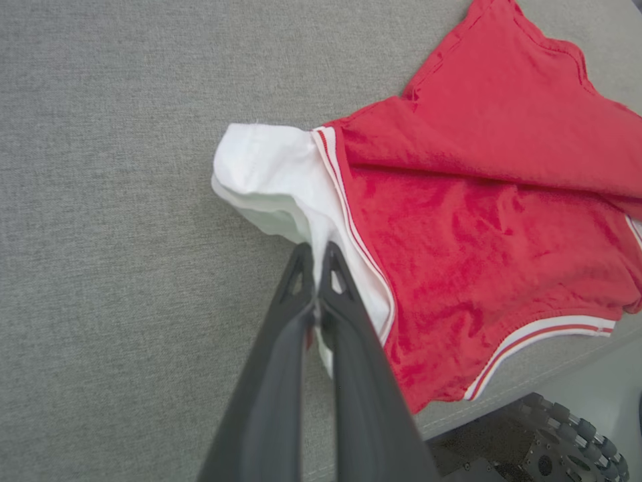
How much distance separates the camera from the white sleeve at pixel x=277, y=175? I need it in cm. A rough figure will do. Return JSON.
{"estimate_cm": 15}
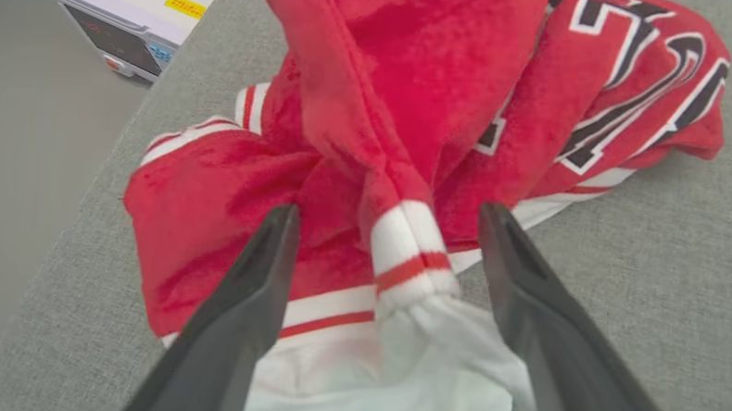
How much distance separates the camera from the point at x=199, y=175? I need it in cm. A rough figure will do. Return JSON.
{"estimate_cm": 15}
